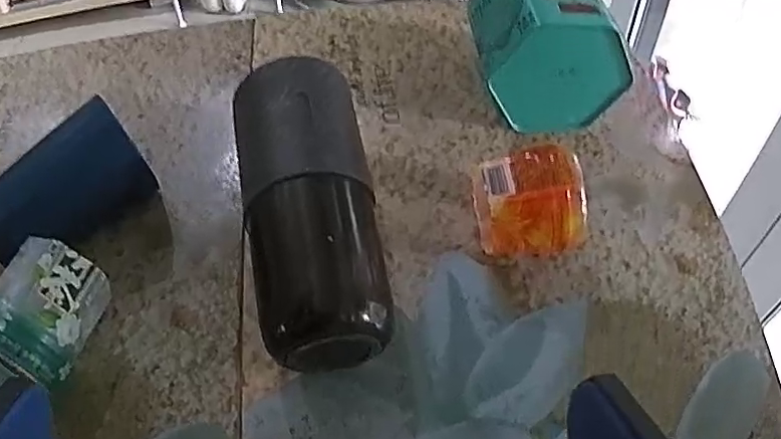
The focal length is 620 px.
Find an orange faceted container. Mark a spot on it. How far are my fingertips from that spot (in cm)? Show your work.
Where the fingertips would meet: at (319, 373), depth ≈ 12.9 cm
Orange faceted container: at (530, 200), depth ≈ 32.1 cm
Ahead = object depth − fingertip depth = 32.1 − 12.9 = 19.2 cm
Right of the fingertips ≈ 11.6 cm
Down from the fingertips ≈ -3.8 cm
Straight-line distance = √(ahead² + right² + down²) = √(19.2² + 11.6² + (-3.8)²) = 22.8 cm
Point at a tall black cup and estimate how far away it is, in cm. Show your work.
Position in the image: (309, 215)
Edges: (244, 226), (375, 203)
Span in the image = √((375 − 244)² + (226 − 203)²) = 133 px
Actual span ≈ 7.1 cm
Distance from the camera = focal length × actual span ÷ span in the image = 620 × 7.1 ÷ 133 = 33.1 cm
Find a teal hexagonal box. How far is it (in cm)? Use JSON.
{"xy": [550, 54], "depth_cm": 36.7}
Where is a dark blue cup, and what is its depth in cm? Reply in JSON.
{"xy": [68, 190], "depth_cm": 35.9}
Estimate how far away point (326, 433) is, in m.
0.310
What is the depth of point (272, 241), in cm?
31.2
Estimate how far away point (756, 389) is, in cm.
29.0
